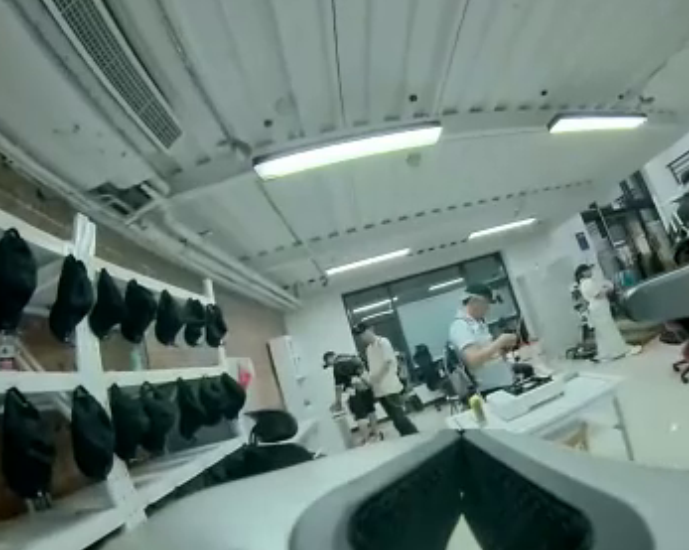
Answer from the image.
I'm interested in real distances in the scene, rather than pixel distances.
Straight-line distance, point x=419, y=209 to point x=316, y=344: 8.8 feet.
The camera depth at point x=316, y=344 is 16.1 feet.
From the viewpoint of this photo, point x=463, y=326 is 6.0 feet away.
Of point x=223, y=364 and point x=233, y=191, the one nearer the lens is point x=223, y=364.
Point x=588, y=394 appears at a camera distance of 3.1 feet.
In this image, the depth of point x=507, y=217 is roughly 13.3 feet.
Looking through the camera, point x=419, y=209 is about 12.4 feet away.
